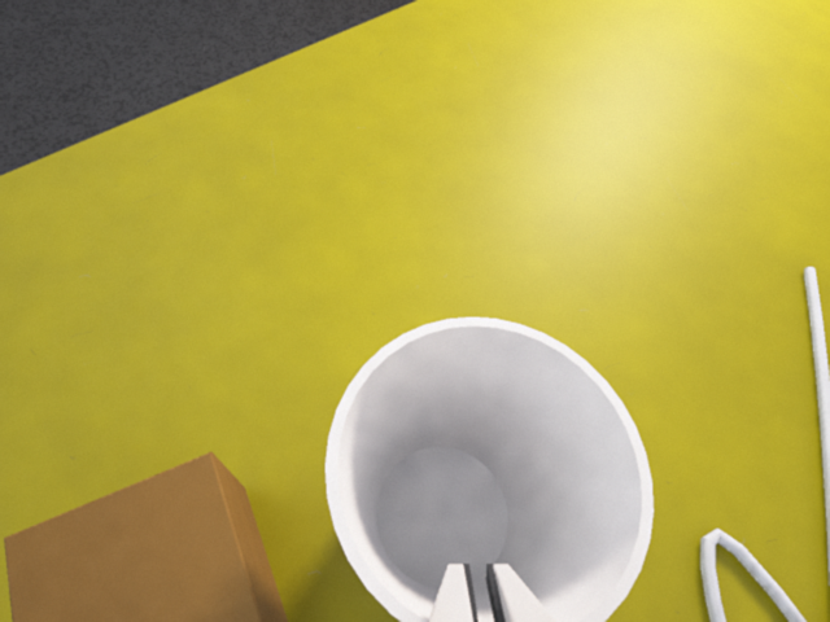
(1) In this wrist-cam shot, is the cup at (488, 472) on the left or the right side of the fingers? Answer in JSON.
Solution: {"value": "right"}
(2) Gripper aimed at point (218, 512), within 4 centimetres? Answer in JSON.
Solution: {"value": false}
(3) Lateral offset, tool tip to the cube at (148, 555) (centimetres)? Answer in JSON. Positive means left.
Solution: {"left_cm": 9.2}
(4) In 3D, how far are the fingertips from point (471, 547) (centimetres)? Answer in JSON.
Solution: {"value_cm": 9.1}
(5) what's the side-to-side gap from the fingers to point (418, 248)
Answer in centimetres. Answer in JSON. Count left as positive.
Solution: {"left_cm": 1.4}
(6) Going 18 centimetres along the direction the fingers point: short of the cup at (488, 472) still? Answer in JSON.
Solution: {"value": false}
